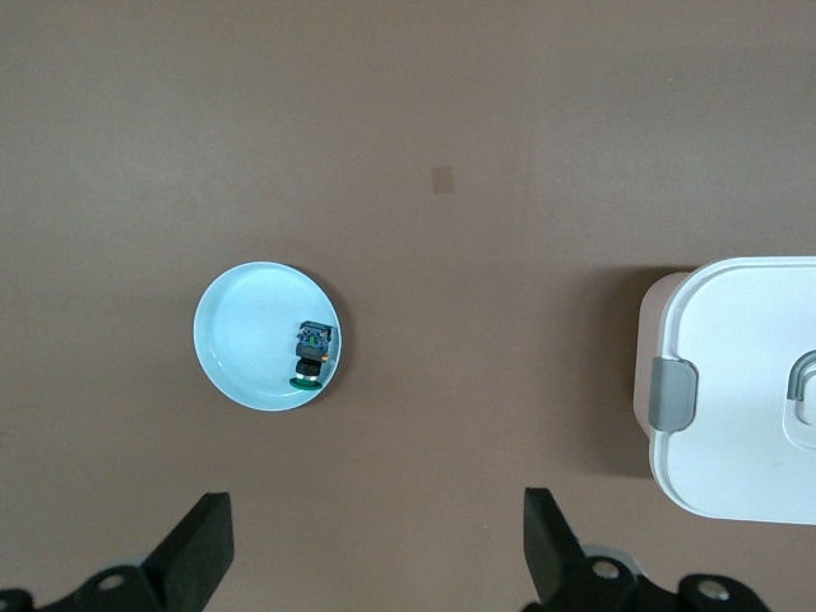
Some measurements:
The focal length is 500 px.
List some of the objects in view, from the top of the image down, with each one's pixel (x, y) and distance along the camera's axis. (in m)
1. light blue plate: [247, 321], 0.603 m
2. small toy figure: [314, 338], 0.578 m
3. white plastic container: [724, 399], 0.417 m

